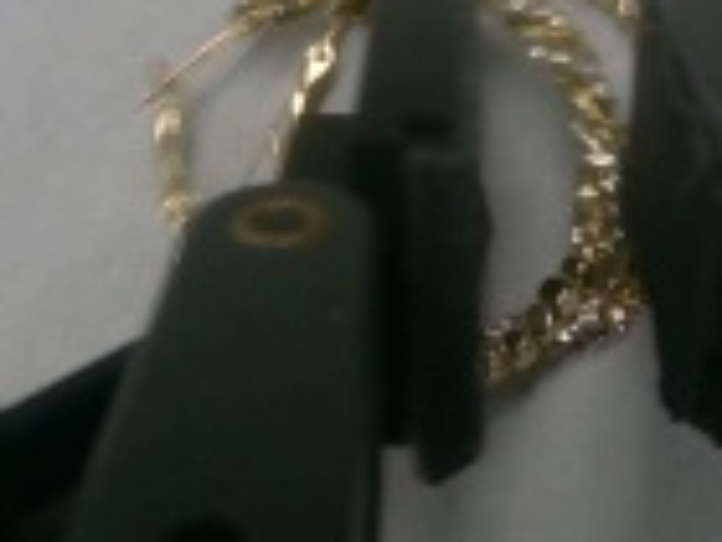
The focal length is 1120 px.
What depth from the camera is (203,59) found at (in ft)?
0.37

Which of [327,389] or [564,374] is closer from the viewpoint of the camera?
[327,389]

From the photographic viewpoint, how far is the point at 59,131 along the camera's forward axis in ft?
0.37

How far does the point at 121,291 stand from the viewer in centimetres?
10.9

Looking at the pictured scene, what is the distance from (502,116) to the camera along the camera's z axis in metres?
0.11

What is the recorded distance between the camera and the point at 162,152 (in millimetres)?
111

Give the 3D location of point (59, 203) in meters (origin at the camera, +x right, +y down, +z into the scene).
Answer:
(-0.028, -0.007, 0.111)

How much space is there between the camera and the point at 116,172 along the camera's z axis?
0.363 feet

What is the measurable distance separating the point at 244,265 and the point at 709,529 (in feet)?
0.18

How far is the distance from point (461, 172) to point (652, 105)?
23 mm

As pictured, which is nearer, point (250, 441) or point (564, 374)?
point (250, 441)

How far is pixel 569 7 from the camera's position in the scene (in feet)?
0.36

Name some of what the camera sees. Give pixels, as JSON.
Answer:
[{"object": "gold chain bracelet", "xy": [595, 157]}]

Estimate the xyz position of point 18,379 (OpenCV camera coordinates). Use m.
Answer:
(-0.031, 0.010, 0.108)

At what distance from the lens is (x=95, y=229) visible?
0.360 ft

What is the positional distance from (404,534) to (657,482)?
0.02 meters

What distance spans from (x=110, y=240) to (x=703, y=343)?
57mm
